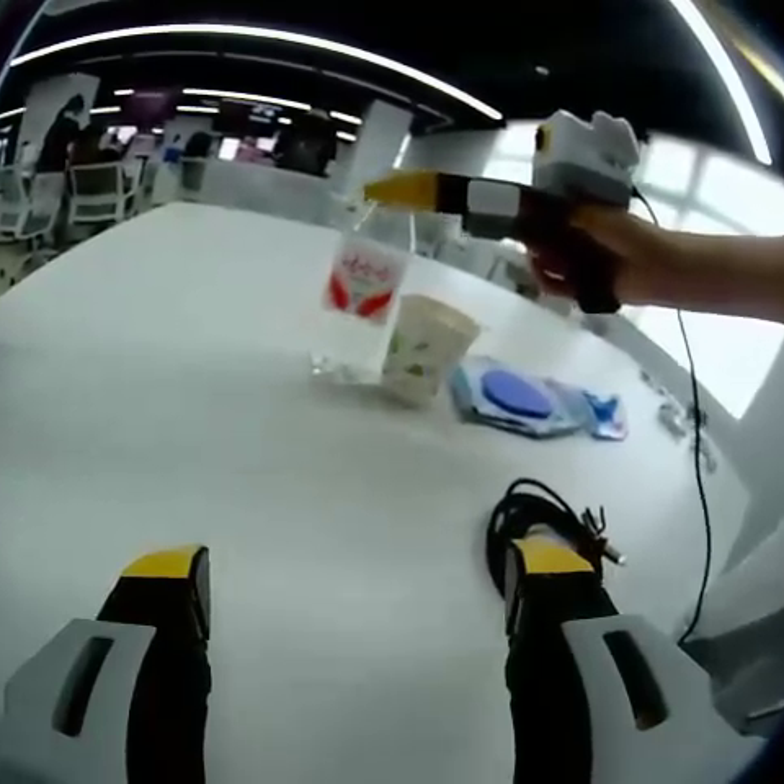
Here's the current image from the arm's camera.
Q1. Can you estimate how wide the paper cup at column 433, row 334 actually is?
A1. approx. 5.4cm

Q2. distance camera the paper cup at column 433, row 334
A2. approx. 24.9cm

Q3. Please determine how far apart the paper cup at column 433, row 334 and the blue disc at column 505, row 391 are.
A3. approx. 16.5cm

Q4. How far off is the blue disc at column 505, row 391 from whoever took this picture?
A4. approx. 36.2cm

